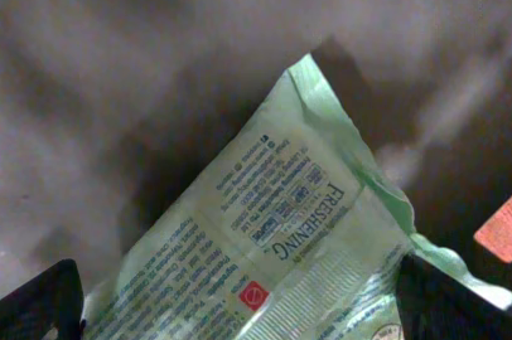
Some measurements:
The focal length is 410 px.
For alignment with the light green packet, what lateral step should the arm take?
right 4 mm
vertical distance from gripper axis to the light green packet (tool frame)?
up 5 mm
